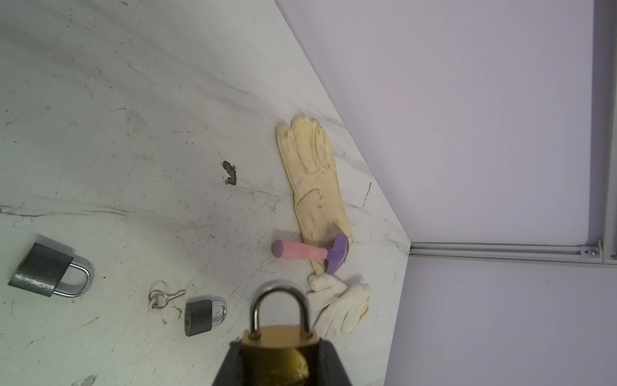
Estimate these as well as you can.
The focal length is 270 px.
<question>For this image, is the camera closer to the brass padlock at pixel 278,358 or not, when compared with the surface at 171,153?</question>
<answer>Yes</answer>
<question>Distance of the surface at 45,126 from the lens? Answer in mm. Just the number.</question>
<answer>213</answer>
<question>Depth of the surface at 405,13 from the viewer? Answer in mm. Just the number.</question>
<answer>435</answer>
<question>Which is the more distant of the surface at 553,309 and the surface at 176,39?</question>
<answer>surface at 553,309</answer>
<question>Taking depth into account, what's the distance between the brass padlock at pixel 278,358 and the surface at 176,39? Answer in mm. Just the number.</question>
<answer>348</answer>
